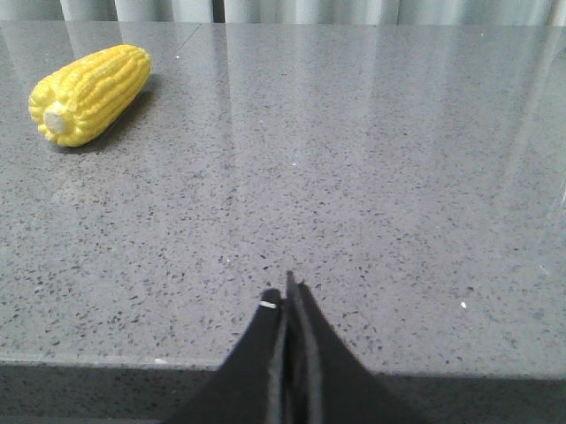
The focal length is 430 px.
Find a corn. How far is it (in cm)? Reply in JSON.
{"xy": [77, 101], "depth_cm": 29.7}
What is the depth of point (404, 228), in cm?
24.2
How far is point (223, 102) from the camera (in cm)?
40.3
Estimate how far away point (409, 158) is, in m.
0.312
